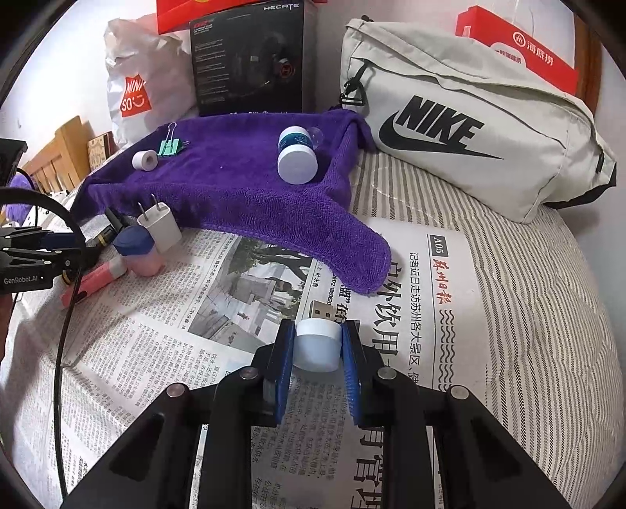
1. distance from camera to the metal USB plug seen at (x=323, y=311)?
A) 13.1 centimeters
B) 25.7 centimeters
A)
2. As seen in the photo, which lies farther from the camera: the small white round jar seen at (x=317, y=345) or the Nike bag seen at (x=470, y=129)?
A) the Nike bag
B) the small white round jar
A)
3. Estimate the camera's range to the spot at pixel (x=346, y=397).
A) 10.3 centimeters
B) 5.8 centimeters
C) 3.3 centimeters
A)
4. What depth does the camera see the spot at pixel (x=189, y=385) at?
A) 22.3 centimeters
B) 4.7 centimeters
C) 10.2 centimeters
C)
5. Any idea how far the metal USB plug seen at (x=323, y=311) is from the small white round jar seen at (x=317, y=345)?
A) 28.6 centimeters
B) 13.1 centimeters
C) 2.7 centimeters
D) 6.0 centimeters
C)
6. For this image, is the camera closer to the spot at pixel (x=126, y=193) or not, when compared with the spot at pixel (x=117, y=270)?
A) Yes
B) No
B)
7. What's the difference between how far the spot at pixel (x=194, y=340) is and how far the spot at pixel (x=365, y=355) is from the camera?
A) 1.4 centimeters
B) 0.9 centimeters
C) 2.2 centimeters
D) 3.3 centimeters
D)
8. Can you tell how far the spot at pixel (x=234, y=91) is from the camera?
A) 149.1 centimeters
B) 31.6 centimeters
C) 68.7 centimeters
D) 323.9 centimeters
B)
